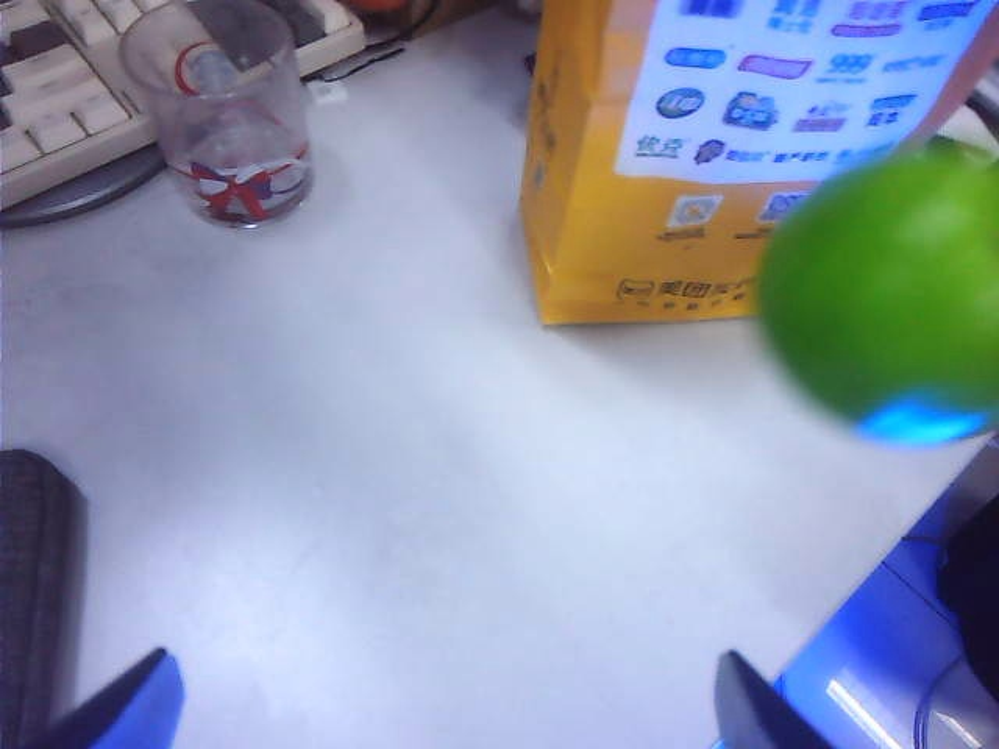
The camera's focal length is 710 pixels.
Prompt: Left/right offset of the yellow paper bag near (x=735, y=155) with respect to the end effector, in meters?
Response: right: 0.092

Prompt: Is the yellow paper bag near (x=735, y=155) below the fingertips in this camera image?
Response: no

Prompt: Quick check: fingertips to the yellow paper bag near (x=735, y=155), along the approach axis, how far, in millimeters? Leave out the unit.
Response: 215

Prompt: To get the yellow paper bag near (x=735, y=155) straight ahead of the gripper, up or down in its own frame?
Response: up

